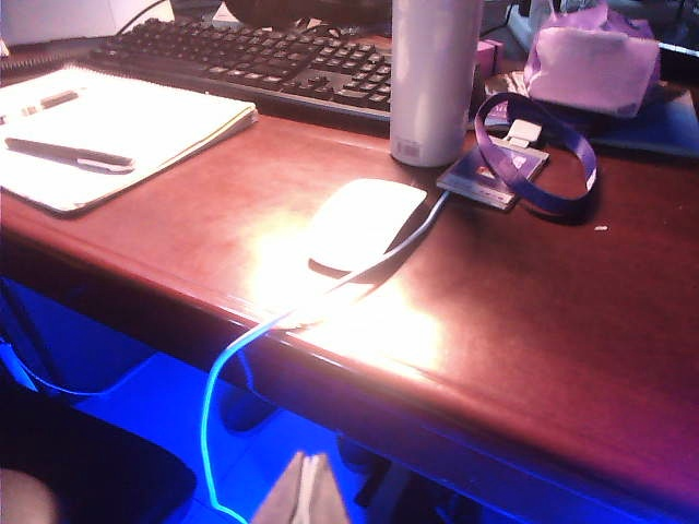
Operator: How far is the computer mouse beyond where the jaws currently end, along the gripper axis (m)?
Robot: About 0.239 m
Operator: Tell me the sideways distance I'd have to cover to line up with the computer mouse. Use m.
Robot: 0.008 m to the right
